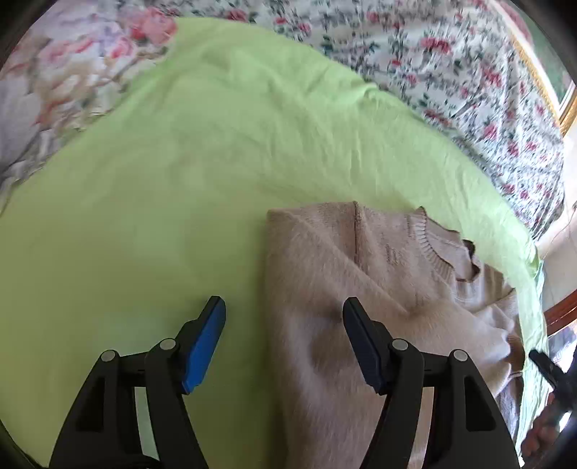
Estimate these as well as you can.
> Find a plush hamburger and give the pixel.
not in the image
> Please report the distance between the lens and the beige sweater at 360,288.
13.5 cm
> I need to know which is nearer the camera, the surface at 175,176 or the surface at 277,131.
the surface at 175,176
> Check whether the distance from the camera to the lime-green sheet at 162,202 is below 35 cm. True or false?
true
